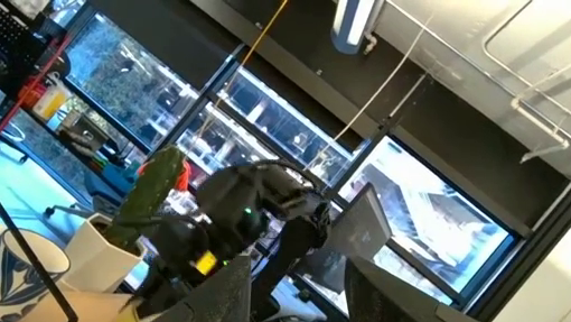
From the fingertips, how would one move along the gripper's axes to arrive at the mug? Roughly is fine. Left by 297 mm, down by 169 mm and forward by 244 mm.
